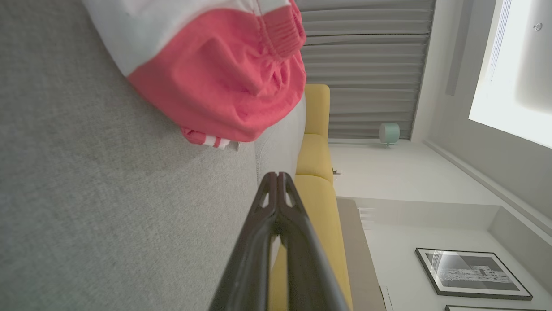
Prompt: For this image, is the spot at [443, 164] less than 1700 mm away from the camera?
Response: No.

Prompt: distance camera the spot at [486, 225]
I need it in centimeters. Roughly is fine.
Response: Approximately 191 cm.

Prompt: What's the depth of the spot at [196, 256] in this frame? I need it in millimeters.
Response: Approximately 203 mm.

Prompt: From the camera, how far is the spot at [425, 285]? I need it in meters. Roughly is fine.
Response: Approximately 1.44 m.

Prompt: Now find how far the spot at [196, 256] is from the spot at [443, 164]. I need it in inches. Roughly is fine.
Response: Approximately 132 in.

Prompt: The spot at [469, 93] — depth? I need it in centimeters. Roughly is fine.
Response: Approximately 266 cm.

